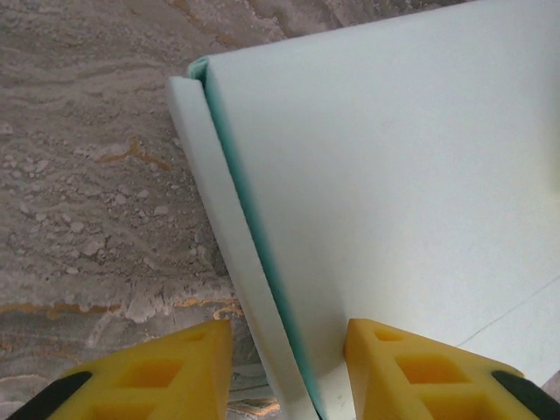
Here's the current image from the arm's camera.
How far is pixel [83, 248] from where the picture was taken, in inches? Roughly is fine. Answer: 4 inches, roughly.
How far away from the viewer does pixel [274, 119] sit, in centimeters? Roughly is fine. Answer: The depth is 8 centimeters.
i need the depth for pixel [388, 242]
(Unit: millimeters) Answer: It's roughly 90 millimeters from the lens.
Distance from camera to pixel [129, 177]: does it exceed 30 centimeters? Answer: no
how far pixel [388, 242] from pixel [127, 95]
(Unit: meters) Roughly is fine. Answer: Around 0.09 meters.
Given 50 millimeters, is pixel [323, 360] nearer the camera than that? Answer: no
